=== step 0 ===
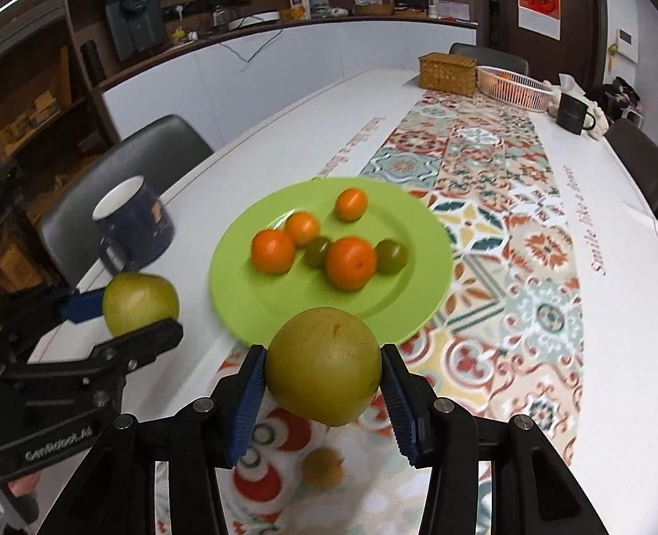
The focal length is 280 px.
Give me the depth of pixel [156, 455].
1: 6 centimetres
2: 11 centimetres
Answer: 1
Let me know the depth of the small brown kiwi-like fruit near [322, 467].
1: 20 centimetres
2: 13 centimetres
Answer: 2
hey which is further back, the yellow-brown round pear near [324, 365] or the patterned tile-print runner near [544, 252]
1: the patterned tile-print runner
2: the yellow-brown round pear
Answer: 1
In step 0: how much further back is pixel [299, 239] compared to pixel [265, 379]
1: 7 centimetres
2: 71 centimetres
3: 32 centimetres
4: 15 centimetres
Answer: 4
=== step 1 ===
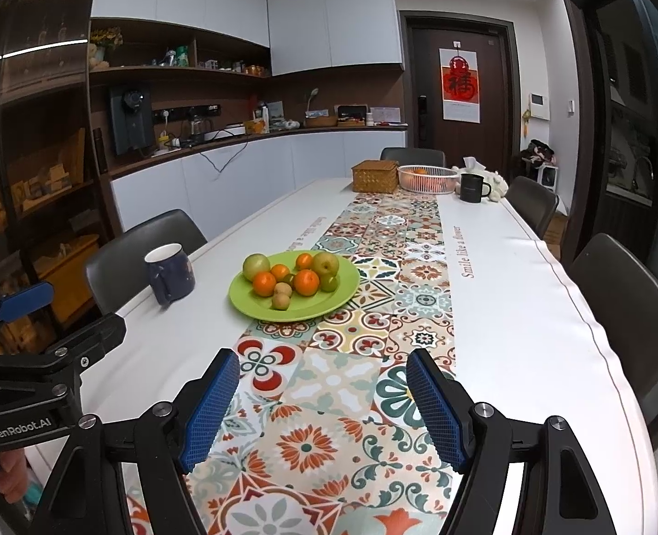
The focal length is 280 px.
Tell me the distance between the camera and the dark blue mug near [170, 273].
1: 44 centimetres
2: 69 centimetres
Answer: 1
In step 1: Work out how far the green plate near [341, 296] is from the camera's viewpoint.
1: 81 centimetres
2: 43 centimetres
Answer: 2
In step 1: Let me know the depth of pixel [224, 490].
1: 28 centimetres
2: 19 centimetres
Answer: 2
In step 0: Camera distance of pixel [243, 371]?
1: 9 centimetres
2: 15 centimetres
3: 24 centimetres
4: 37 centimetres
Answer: 1
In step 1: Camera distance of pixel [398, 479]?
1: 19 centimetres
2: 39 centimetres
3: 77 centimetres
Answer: 1
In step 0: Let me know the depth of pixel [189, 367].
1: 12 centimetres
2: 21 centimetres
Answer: 2
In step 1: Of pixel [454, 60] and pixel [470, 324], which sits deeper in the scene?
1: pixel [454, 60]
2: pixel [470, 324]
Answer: 1
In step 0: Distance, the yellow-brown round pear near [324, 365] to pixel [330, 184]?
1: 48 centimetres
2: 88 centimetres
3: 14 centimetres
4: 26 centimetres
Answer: 4
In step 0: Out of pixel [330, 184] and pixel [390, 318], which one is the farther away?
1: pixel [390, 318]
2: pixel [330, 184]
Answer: 2
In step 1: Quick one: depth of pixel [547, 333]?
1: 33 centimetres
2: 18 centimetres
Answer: 1
